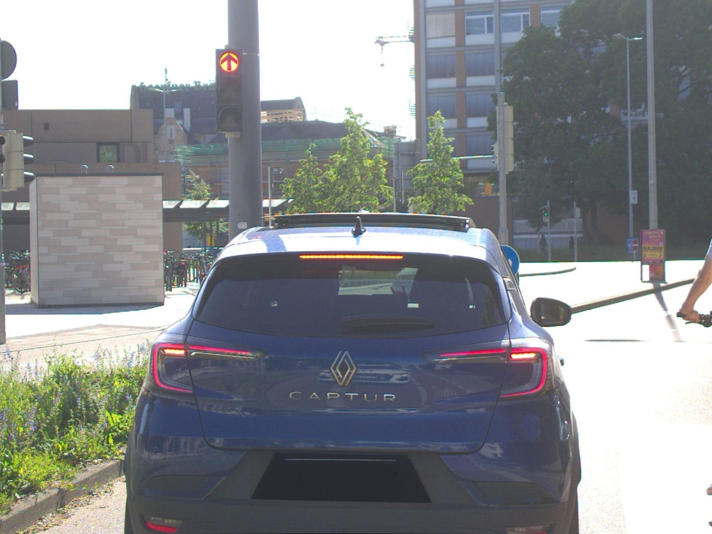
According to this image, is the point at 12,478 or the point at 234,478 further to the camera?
the point at 12,478

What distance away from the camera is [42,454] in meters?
8.29

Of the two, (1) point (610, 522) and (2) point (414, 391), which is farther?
(1) point (610, 522)

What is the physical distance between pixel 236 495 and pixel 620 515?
327cm

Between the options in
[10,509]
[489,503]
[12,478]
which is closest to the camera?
[489,503]

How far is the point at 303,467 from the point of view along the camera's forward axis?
557cm

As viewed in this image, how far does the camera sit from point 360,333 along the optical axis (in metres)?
5.54

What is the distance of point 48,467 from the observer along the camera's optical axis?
8.34m

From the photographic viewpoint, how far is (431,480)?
18.2 feet

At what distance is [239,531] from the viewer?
5.53 m

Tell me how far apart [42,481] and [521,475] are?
3.61 metres

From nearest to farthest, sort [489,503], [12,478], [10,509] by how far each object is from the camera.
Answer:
[489,503] < [10,509] < [12,478]

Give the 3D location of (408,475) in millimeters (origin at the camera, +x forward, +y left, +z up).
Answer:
(5545, -191, -751)

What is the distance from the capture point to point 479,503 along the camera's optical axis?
5.33 m

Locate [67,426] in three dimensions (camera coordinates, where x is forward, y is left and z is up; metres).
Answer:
(9.84, 1.87, -1.02)

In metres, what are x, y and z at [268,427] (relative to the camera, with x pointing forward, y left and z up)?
(5.58, 0.32, -0.58)

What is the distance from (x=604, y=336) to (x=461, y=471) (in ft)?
53.8

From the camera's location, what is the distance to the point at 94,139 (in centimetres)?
7023

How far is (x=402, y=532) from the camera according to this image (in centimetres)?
550

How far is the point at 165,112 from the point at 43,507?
210ft

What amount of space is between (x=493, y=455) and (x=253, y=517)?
89 cm

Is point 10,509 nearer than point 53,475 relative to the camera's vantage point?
Yes

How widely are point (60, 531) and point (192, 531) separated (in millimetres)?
2290
